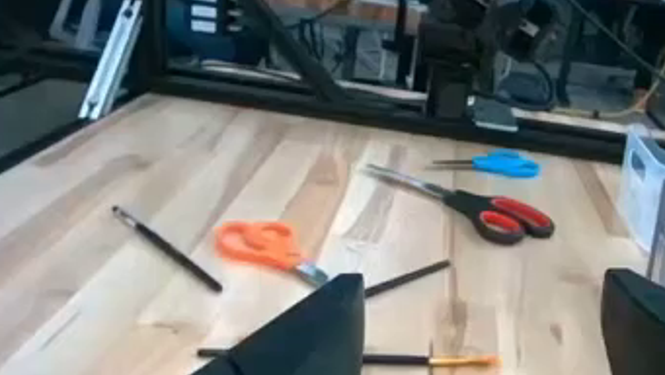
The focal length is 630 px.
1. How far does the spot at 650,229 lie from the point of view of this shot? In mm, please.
514 mm.
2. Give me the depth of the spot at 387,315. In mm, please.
426 mm.
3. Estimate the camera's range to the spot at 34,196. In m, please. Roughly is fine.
0.54 m.
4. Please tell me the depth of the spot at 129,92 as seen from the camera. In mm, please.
812 mm.
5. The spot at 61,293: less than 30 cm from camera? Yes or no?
No.
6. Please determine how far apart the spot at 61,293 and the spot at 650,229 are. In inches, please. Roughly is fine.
18 in.
